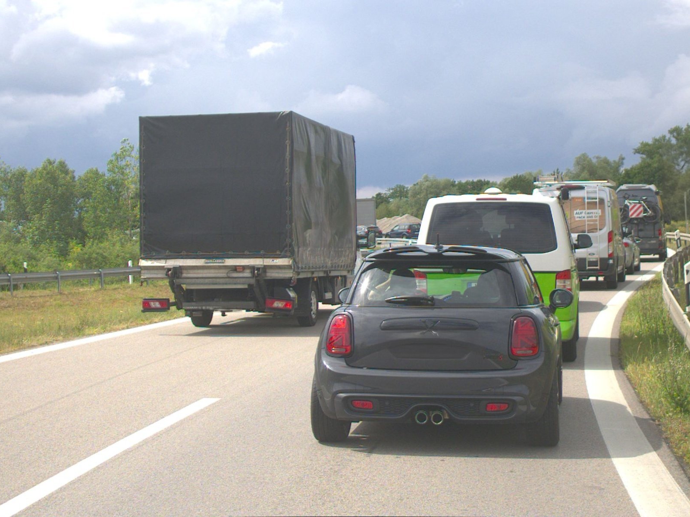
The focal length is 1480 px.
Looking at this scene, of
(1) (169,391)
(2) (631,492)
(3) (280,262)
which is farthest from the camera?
(3) (280,262)

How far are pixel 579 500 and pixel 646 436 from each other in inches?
108

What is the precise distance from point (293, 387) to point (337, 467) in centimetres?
479

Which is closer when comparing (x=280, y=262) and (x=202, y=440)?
(x=202, y=440)

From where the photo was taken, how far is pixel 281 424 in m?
11.7

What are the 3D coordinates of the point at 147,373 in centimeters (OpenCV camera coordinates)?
(-214, 124, 1602)

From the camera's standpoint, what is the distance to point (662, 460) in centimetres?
990

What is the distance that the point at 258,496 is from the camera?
857cm

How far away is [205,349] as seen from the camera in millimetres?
19241

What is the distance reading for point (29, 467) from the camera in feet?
31.8

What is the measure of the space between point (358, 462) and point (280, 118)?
1166 centimetres

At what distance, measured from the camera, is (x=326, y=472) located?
9536 mm

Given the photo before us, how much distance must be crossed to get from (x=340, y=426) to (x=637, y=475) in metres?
2.06

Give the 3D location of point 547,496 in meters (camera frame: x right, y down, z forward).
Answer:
(1.19, 1.39, 8.67)

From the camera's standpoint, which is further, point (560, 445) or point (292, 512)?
point (560, 445)

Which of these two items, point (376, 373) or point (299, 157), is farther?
point (299, 157)

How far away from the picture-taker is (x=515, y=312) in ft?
32.5

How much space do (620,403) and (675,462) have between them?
340 centimetres

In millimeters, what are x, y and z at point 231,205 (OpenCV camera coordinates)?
(-1619, -758, 21111)

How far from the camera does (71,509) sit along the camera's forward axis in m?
8.15

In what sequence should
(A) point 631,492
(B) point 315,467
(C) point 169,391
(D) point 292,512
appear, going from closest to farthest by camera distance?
(D) point 292,512 → (A) point 631,492 → (B) point 315,467 → (C) point 169,391

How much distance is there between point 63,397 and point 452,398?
17.0ft

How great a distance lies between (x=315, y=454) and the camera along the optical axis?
33.2 ft
